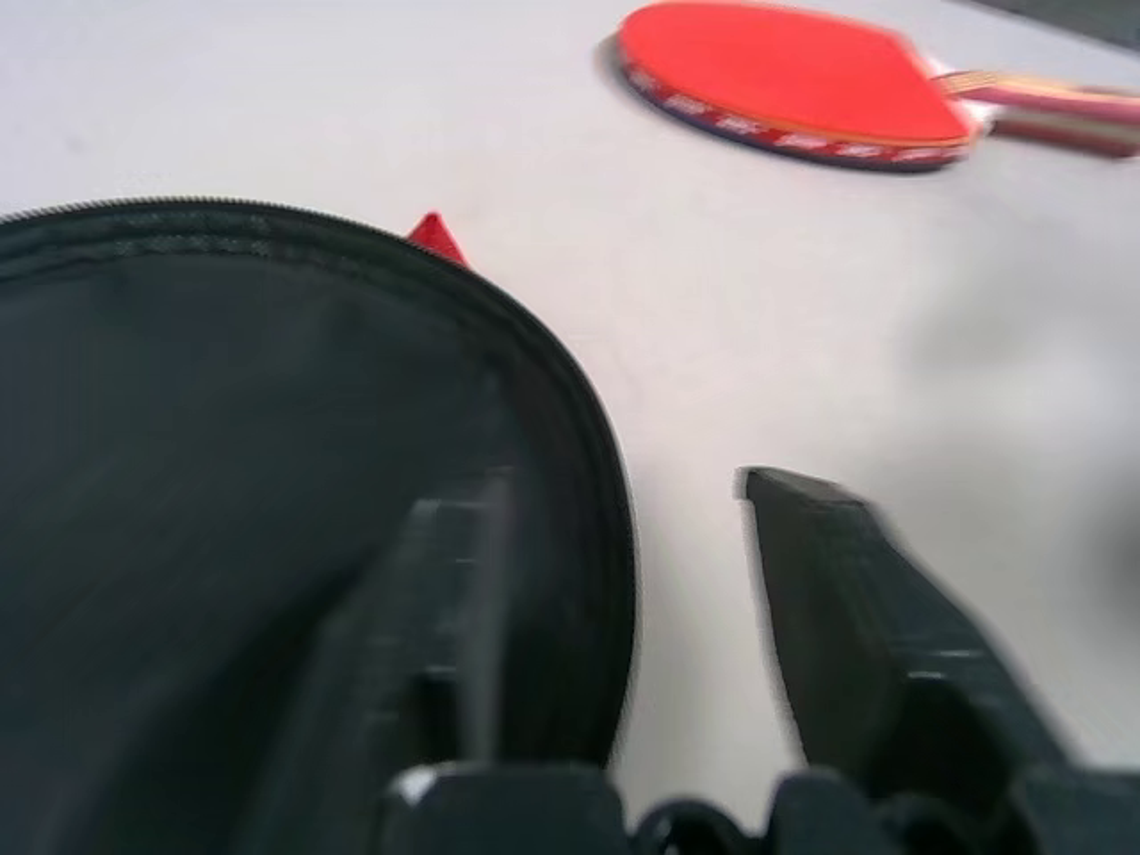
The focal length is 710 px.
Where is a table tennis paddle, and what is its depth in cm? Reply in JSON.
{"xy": [722, 66], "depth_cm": 31.3}
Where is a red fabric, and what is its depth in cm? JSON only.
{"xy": [437, 241], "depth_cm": 18.6}
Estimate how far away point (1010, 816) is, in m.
0.060
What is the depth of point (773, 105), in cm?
29.3
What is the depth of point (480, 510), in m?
0.079
